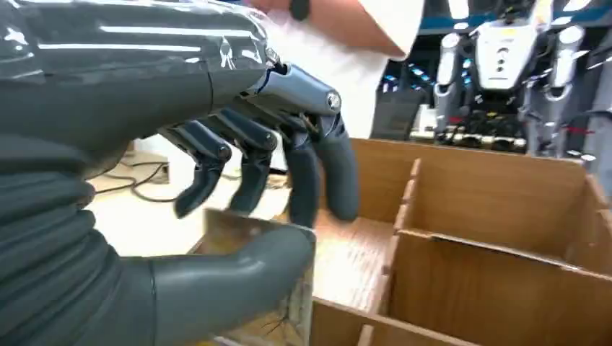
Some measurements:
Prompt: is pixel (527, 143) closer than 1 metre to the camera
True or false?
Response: False

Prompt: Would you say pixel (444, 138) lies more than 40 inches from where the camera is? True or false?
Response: True

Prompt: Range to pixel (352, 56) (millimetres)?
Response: 686

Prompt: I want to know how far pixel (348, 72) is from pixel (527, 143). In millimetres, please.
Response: 1307

